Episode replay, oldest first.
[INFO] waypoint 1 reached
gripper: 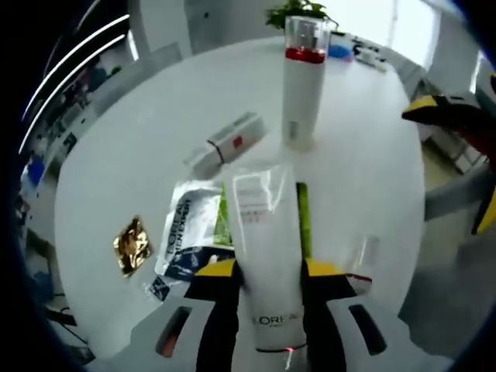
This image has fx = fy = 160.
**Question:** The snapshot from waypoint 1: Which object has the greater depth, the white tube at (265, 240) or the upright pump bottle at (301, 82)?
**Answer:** the upright pump bottle

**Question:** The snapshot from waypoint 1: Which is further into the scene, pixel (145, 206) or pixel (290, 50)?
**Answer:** pixel (145, 206)

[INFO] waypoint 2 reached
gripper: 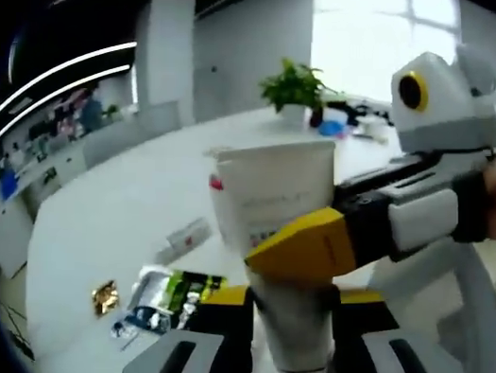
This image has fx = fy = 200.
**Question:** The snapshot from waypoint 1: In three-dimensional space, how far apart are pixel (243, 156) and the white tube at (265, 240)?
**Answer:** ~134 millimetres

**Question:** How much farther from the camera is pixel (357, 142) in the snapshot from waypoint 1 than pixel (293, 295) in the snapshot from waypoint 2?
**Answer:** 130 millimetres

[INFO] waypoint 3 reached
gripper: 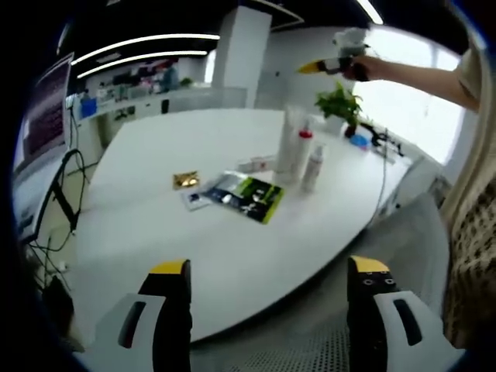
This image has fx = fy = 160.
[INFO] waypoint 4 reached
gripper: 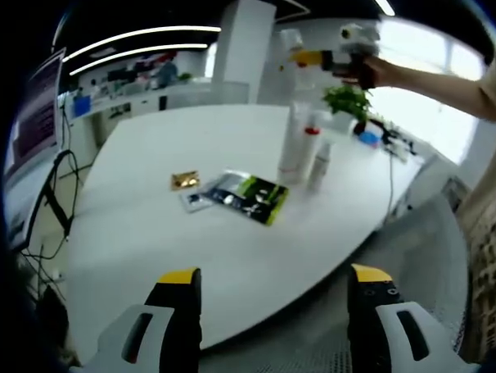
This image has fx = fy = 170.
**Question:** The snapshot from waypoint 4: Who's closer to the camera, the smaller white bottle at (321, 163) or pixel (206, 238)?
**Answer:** pixel (206, 238)

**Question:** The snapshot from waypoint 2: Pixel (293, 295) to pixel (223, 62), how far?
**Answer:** ~3274 millimetres

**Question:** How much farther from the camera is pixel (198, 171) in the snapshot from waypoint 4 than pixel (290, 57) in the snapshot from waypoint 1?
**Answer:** 285 millimetres

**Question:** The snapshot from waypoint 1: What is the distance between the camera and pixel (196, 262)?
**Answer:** ~141 millimetres

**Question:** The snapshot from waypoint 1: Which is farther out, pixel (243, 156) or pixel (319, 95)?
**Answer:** pixel (243, 156)

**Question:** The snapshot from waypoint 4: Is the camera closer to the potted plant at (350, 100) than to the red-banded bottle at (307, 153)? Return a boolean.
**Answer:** false

